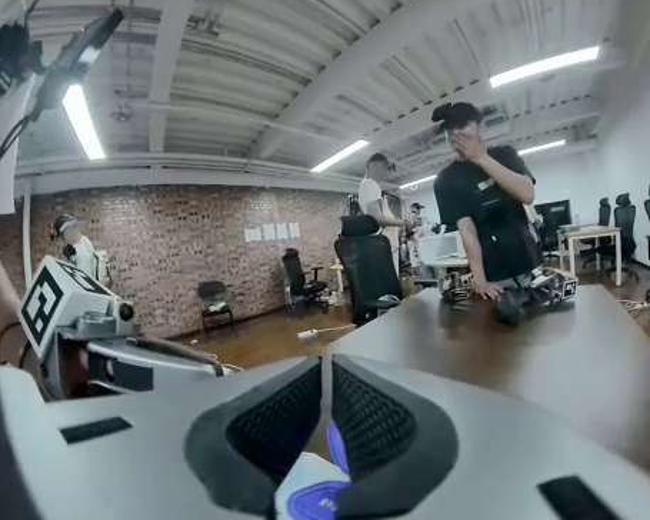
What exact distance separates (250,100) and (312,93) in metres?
0.806

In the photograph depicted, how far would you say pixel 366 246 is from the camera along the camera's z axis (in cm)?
152.3

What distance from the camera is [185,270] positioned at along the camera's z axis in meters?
2.961

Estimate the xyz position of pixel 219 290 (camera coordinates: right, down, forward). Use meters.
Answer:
(-1.646, 0.487, 3.157)

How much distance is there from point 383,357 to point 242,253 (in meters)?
3.458

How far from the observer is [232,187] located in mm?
3496

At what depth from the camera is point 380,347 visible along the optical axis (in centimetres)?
55.0

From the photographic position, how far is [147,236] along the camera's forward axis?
8.620ft

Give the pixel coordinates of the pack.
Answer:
(315, 509)

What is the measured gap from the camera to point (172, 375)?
0.122 meters

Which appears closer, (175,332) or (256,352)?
(256,352)

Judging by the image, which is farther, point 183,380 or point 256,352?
point 256,352

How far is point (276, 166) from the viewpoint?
3.496m

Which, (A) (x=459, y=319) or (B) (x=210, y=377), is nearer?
(B) (x=210, y=377)

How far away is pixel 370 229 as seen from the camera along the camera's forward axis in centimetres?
159.1

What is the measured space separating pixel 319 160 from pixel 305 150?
564 millimetres

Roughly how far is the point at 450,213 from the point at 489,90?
107.31 inches

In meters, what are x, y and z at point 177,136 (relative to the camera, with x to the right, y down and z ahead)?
(-2.171, -1.819, 2.545)
